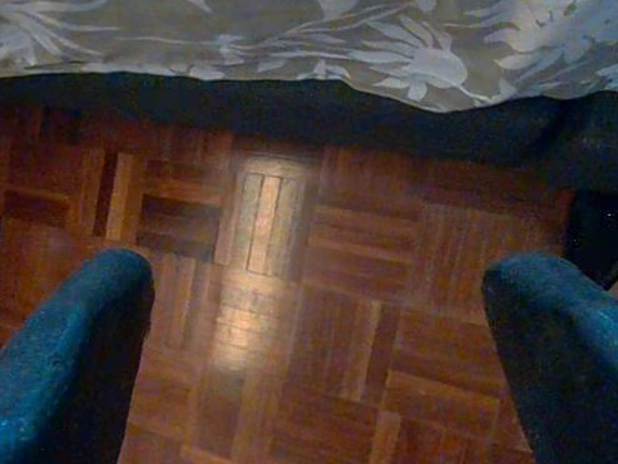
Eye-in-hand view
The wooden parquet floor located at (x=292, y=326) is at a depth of 71.5cm.
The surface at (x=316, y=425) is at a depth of 70.3cm.
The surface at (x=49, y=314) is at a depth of 7.0cm.
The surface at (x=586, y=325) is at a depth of 7.2cm.
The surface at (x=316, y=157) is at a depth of 70.7cm.
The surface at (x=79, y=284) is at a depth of 7.9cm.
